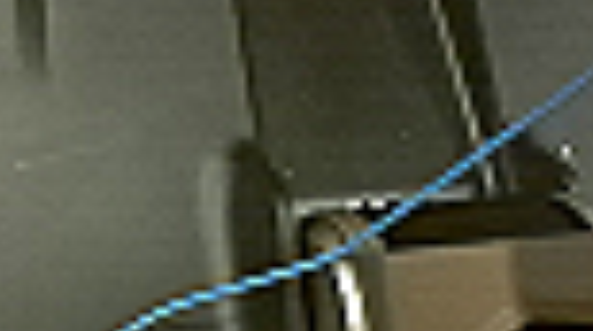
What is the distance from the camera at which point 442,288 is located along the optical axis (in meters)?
0.32

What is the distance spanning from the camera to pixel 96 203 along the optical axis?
399 mm

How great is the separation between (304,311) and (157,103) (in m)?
0.15

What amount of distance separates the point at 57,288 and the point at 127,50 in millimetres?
153

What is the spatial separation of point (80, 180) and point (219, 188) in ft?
0.27

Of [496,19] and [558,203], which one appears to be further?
[496,19]

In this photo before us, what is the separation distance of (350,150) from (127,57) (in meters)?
0.17

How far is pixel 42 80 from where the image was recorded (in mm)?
411

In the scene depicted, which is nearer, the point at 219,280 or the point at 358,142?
the point at 219,280

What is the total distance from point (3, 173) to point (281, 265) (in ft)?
0.54

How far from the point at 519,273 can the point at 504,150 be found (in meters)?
0.26

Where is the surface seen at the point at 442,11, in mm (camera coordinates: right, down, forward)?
(115, -121, 569)

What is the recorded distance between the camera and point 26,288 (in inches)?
14.75

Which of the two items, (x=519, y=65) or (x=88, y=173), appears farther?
(x=519, y=65)

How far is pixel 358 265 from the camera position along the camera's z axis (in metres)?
0.35

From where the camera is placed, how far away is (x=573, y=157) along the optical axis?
0.54 meters

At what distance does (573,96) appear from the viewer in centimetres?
53.4

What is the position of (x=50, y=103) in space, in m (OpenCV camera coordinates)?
(-0.145, -0.036, 0.408)

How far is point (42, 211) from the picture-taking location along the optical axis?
38.9 centimetres

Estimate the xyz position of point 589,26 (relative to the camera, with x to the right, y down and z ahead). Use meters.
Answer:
(0.232, -0.109, 0.577)

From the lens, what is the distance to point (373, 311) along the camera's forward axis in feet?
1.13
